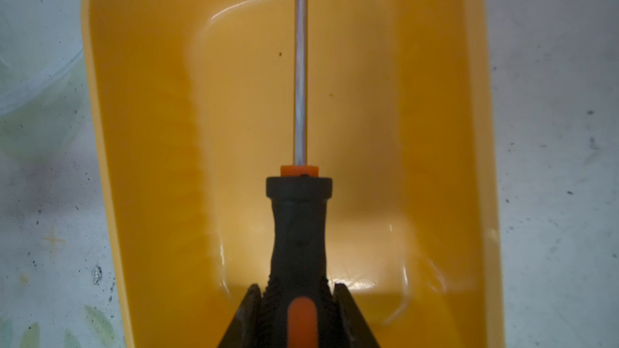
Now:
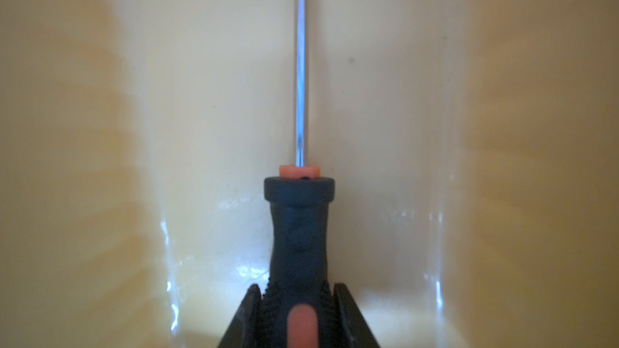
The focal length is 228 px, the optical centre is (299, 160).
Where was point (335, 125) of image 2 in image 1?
[326, 130]
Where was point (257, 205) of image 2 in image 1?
hidden
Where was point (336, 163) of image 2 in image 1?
[329, 156]
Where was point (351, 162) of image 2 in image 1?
[339, 155]
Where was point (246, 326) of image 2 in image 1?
on the gripper
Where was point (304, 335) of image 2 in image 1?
moved
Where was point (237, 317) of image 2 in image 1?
on the gripper
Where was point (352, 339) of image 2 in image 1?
on the gripper
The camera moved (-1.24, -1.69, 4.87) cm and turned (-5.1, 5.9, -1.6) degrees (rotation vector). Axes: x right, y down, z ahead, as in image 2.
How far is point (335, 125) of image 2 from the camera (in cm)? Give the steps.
Same point in image 1: (326, 130)
Lens distortion: small
Without the rotation = (326, 130) rotated by (5.1, -5.9, 1.6) degrees = (304, 110)
Parallax in x = 304 - 335 = -31 px
Pixels from centre = 304 - 299 = 5 px
Depth = (focal length × move right - pixels from centre × move ahead) / parallax = (228 × (-1.24) - 5 × 4.87) / (-31) = (-282.72 - 24.35) / (-31) = -307.07 / (-31) = 9.9 cm
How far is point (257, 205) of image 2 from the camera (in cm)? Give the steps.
Same point in image 1: hidden, so can't triangulate
Estimated depth ≈ 10.9 cm
